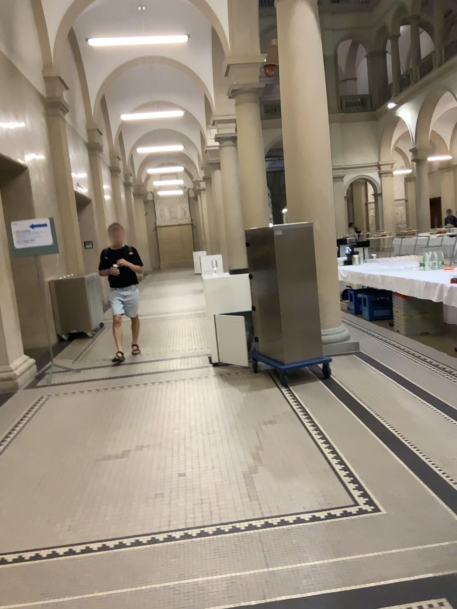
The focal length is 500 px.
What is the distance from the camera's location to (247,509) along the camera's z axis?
262 centimetres

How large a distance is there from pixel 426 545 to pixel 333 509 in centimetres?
48

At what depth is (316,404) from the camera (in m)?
4.11

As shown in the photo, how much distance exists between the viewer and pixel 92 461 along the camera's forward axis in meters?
3.38

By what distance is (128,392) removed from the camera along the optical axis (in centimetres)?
492

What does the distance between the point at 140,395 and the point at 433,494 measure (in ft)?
9.59

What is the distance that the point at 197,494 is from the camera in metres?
2.81

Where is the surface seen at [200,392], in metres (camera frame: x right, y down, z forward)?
(-0.28, 0.85, 4.74)

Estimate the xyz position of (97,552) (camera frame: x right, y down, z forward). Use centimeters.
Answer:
(-62, 118, 237)

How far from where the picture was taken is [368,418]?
145 inches

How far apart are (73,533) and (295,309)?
2.83 m

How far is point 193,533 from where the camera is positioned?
96.2 inches

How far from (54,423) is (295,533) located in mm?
2525

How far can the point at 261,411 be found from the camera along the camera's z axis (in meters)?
4.08

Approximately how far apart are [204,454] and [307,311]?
190cm

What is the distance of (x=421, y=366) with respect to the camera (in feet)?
15.7

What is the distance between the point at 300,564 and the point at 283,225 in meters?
3.12

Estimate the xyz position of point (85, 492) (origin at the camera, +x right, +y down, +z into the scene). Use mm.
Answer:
(-846, 1117, 2957)
